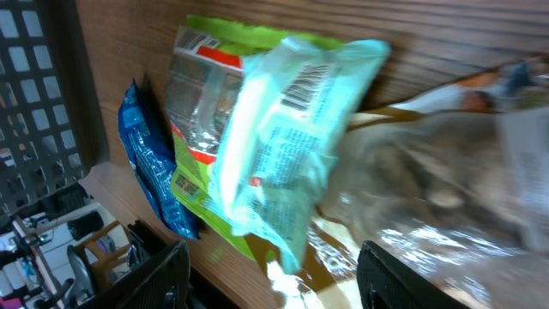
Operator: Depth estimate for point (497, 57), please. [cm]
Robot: Point (497, 57) sits about 12.2 centimeters away.
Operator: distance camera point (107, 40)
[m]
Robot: It's 0.331 meters away.
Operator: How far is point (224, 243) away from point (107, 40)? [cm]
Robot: Roughly 27.8 centimeters.
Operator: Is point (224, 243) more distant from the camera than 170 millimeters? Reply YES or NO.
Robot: YES
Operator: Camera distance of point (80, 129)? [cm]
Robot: Estimated at 39.8 centimeters.
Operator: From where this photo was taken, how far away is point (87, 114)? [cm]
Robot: I'd say 40.4 centimeters.
